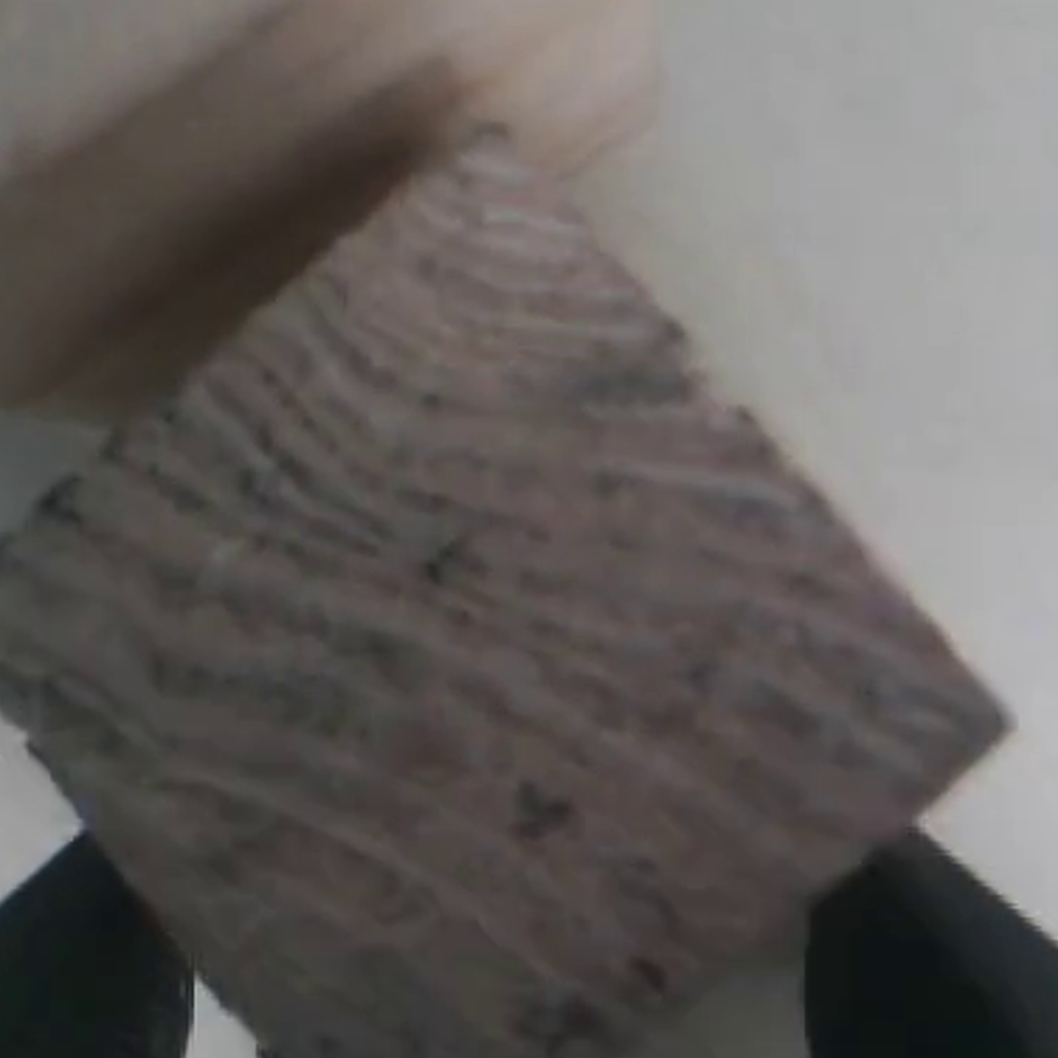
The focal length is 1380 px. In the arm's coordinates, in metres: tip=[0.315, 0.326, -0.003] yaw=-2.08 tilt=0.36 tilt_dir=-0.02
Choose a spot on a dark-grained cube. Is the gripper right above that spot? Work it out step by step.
Dark-grained cube: pixel (476, 713)
Where the gripper would land: (490, 886)
Offset right in the image ≈ 0.005 m
Offset up in the image ≈ 0.022 m
Image right, in the arm's axes = (cos(yaw), sin(yaw)) = (cos(-2.08), sin(-2.08)) = (-0.487, -0.873)
Image up, in the arm's axes = (-sin(yaw), cos(yaw)) = (0.873, -0.487)
Move = offset right × image right + offset up × image up = 0.005 × (-0.487, -0.873) + 0.022 × (0.873, -0.487) = (0.017, -0.015) m
Target = tip + move = (0.315, 0.326) + (0.017, -0.015) = (0.332, 0.311) m
Distance to move = √(0.017² + (-0.015)²) = 0.023 m
Lined up (within 0.02 m)? 0.023 ≥ 0.02, so no
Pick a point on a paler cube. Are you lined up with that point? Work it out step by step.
Paler cube: pixel (83, 94)
Where the gripper would land: (490, 886)
Offset right in the image ≈ -0.017 m
Offset up in the image ≈ 0.057 m
Image right, in the arm's axes = (cos(yaw), sin(yaw)) = (cos(-2.08), sin(-2.08)) = (-0.487, -0.873)
Image up, in the arm's axes = (-sin(yaw), cos(yaw)) = (0.873, -0.487)
Move = offset right × image right + offset up × image up = -0.017 × (-0.487, -0.873) + 0.057 × (0.873, -0.487) = (0.058, -0.013) m
Target = tip + move = (0.315, 0.326) + (0.058, -0.013) = (0.373, 0.313) m
Distance to move = √(0.058² + (-0.013)²) = 0.059 m
Lined up (within 0.02 m)? 0.059 ≥ 0.02, so no
